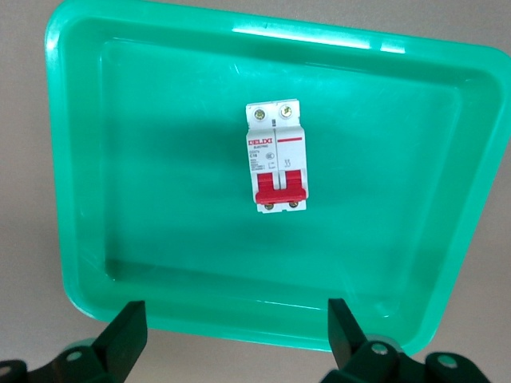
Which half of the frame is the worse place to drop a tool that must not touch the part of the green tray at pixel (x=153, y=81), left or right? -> Left
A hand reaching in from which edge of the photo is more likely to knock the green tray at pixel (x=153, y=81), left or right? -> Left
